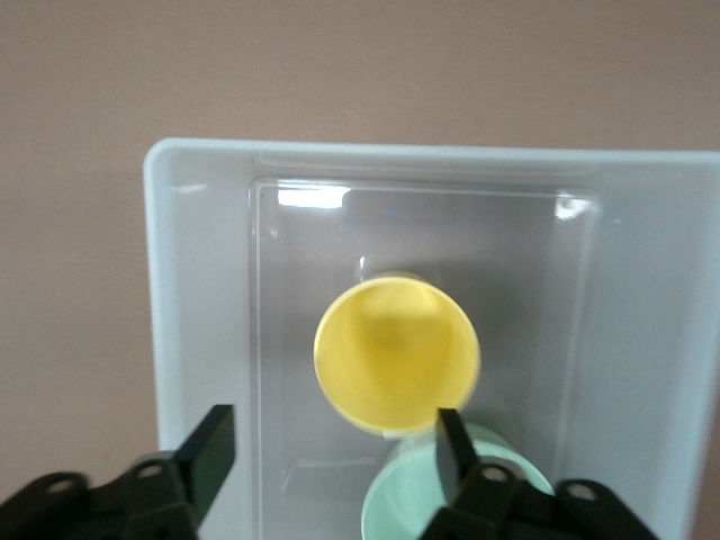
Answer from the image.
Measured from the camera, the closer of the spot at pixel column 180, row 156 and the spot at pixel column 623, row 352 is the spot at pixel column 180, row 156.
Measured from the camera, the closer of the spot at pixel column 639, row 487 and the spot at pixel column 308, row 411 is the spot at pixel column 639, row 487.
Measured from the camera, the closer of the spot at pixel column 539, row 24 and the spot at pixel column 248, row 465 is the spot at pixel column 539, row 24.
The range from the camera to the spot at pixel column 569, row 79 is 25.6 cm.
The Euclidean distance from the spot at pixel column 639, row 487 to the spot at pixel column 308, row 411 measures 19.9 cm.
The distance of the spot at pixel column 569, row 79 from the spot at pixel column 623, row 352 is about 16.2 cm.
